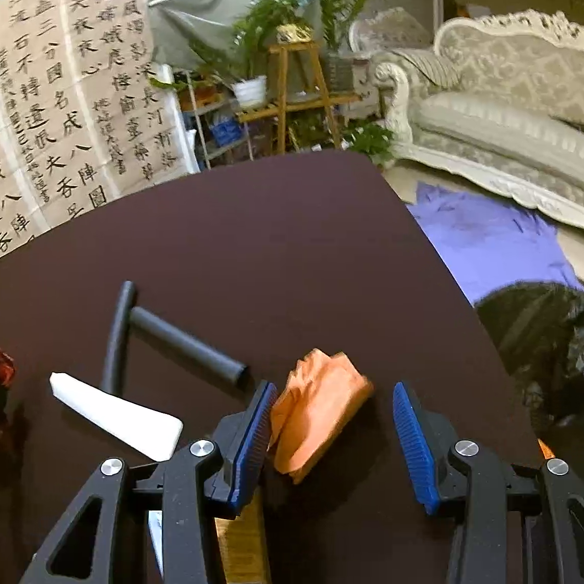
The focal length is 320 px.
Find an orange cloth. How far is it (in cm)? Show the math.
Position in the image: (324, 392)
Edges: (284, 390), (338, 434)
Size in the image = √((338 - 284)² + (434 - 390)²) = 70 px
Actual size ≈ 2.7 cm
Distance from the camera = focal length · actual size / size in the image = 320 · 2.7 / 70 = 12.3 cm
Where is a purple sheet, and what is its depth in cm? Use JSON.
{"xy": [492, 244], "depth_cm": 115.5}
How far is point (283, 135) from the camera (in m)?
1.178
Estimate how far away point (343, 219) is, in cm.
23.2
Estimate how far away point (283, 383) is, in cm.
14.4
